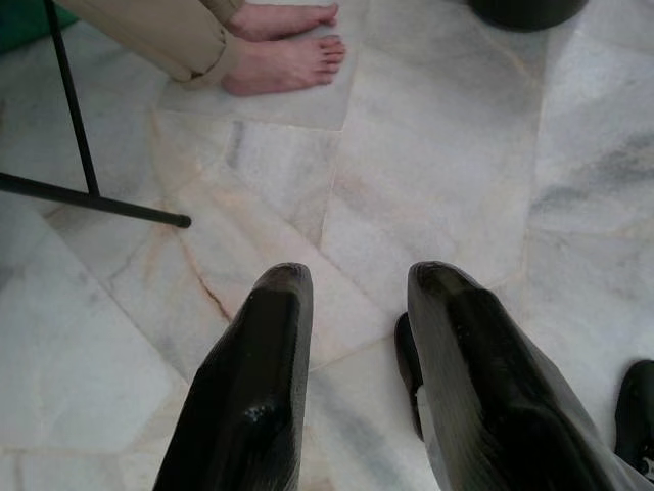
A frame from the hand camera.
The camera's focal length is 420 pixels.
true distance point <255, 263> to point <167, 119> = 36.8 cm
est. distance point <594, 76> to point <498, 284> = 39.7 cm
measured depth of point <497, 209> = 67.9 cm
